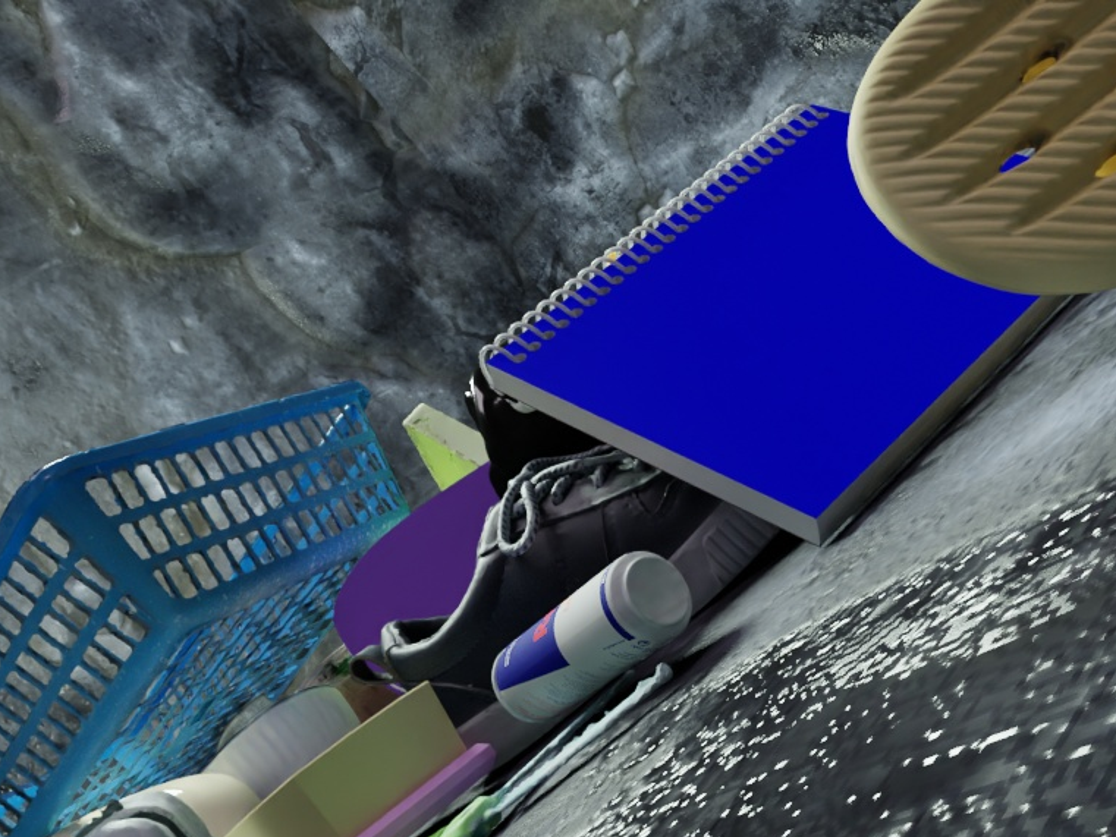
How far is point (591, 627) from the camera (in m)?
0.459
